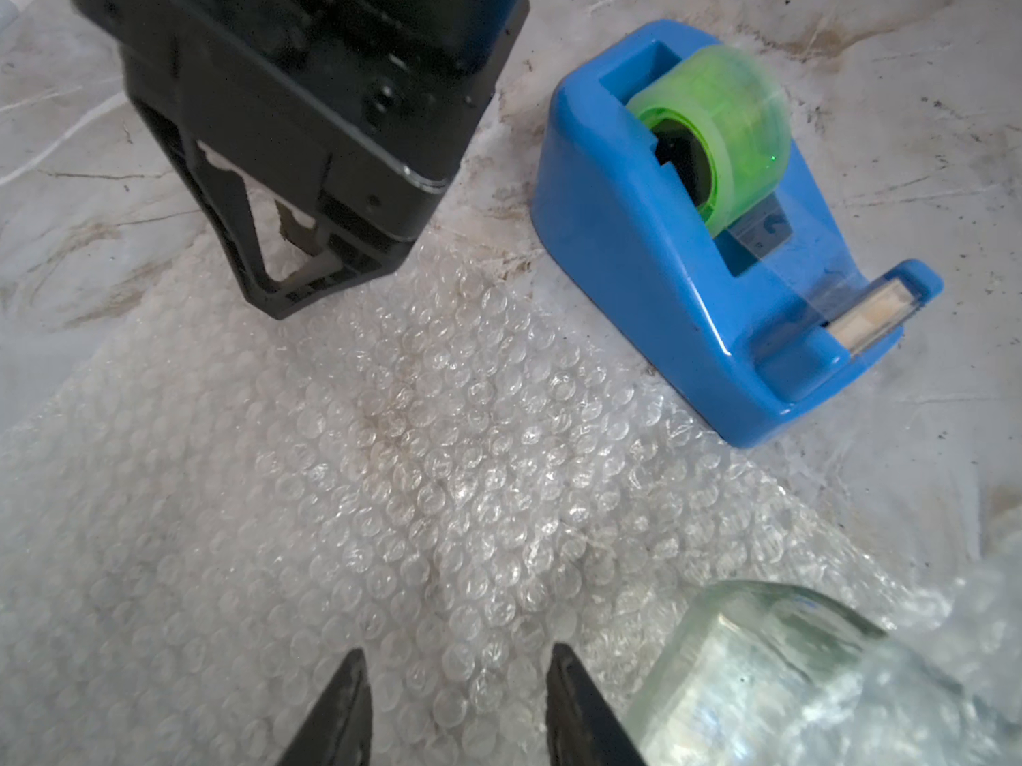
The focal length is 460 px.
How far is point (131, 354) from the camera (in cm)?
18.4
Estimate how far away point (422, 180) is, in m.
0.09
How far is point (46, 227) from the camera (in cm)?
21.1
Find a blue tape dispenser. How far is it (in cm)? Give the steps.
Pixel: (752, 311)
Edges: (567, 77), (852, 381)
Size in pixels = √((852 - 567)² + (381 - 77)²) = 417 px
True size ≈ 11.2 cm
Depth = focal length × true size / size in pixels = 460 × 11.2 / 417 = 12.4 cm
